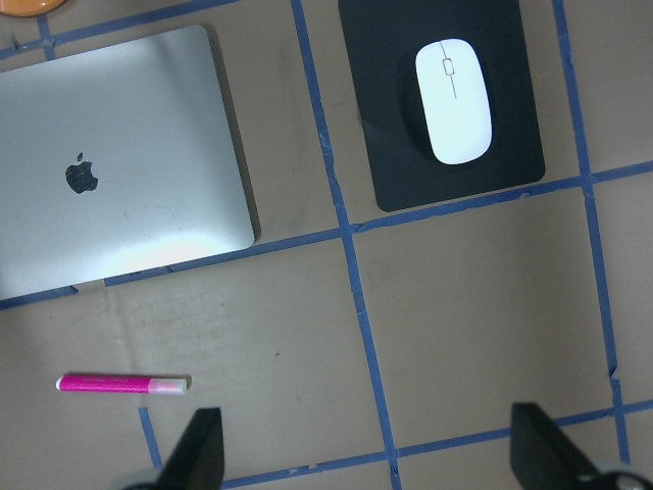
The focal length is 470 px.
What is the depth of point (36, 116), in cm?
45.3
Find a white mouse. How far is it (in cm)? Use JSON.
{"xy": [450, 77], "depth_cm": 42.5}
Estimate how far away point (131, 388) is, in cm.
48.6
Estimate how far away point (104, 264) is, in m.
0.470
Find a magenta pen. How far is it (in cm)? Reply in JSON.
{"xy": [71, 382], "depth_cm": 49.0}
